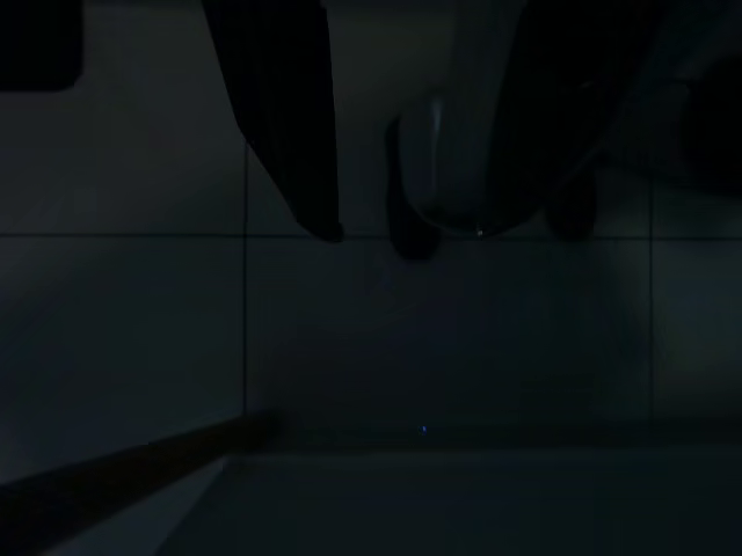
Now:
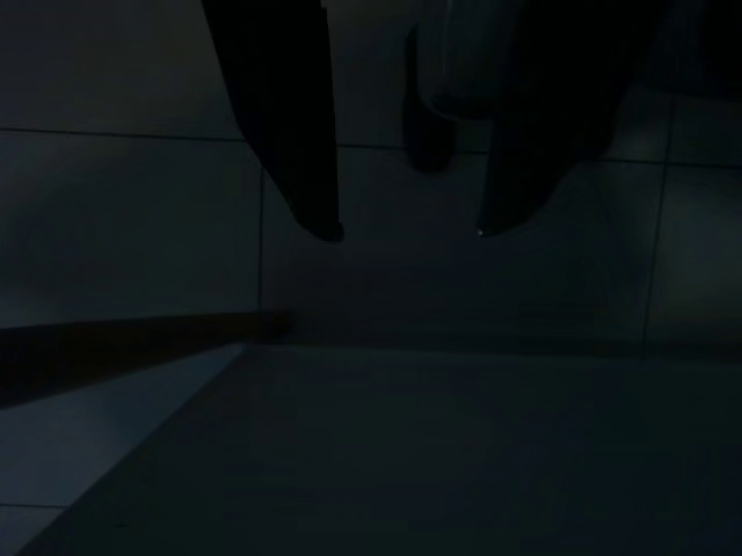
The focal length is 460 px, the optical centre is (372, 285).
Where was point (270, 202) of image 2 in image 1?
[254, 297]
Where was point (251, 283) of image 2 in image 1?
[235, 383]
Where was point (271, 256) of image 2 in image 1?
[257, 353]
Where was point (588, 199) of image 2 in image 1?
[578, 278]
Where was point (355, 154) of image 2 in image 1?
[340, 245]
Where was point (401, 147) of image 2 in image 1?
[387, 236]
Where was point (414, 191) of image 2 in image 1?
[402, 279]
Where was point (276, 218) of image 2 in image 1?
[261, 313]
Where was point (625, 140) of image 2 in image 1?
[608, 218]
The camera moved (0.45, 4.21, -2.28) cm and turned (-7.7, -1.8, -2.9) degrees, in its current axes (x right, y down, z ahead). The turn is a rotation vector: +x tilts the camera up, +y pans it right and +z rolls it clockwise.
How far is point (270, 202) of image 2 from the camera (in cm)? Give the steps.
Match in image 1: (254, 297)
Lens distortion: small
Corrected for the turn = (254, 297) rotated by (7.7, 1.8, 2.9) degrees = (270, 230)
Parallax in y = 230 - 202 = 28 px
Pixels from centre = 230 - 285 = -55 px
Depth = (focal length * move down - pixels from centre * move ahead) / parallax = (460 * 4.21 - (-55) * (-2.28)) / 28 = (1936.6 - 125.4) / 28 = 1811.2 / 28 = 64.7 cm
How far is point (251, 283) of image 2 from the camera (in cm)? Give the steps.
Match in image 1: (235, 383)
Lens distortion: small
Corrected for the turn = (235, 383) rotated by (7.7, 1.8, 2.9) degrees = (250, 313)
Parallax in y = 313 - 283 = 30 px
Pixels from centre = 313 - 285 = 28 px
Depth = (focal length * move down - pixels from centre * move ahead) / parallax = (460 * 4.21 - 28 * (-2.28)) / 30 = (1936.6 - (-63.84)) / 30 = 2000.44 / 30 = 66.7 cm
